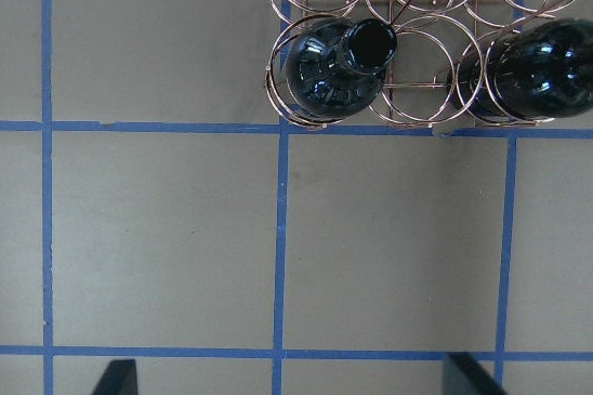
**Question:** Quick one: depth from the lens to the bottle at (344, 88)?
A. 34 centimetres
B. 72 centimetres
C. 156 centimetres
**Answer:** A. 34 centimetres

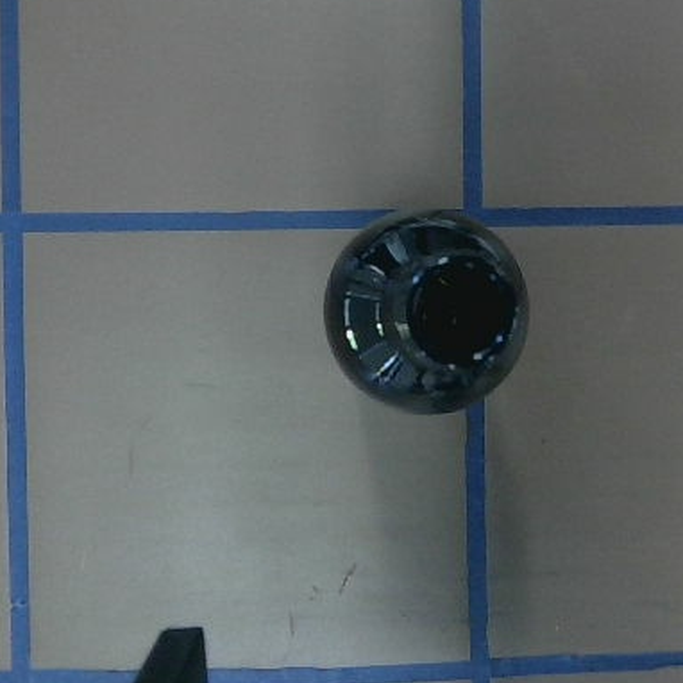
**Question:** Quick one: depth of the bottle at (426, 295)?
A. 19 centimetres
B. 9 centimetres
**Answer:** A. 19 centimetres

